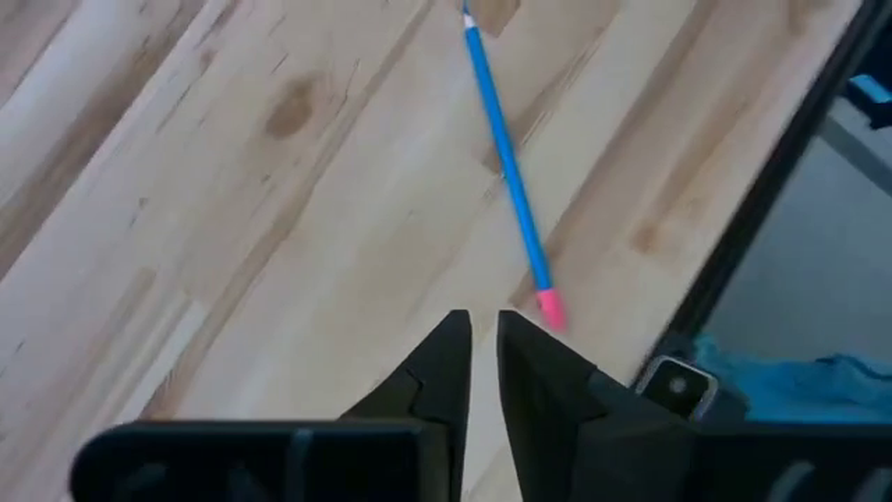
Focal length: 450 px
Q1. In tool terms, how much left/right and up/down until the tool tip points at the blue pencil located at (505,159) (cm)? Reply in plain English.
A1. I'd say 2 centimetres right and 2 centimetres up.

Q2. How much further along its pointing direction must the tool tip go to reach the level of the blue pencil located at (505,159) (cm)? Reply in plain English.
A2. Estimated 16 centimetres.

